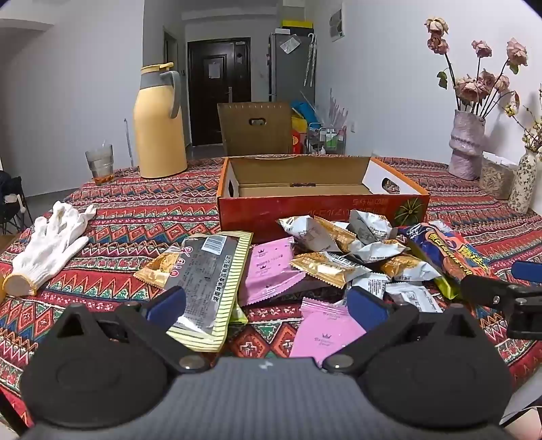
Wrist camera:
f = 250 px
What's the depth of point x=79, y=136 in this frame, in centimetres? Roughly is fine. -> 229 centimetres
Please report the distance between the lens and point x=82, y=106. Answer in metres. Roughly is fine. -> 2.12 metres
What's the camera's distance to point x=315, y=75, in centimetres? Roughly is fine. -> 271 centimetres
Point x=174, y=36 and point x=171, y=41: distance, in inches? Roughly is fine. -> 7 inches
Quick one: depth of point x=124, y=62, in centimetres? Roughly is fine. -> 199 centimetres
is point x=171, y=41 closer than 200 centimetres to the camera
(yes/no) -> no
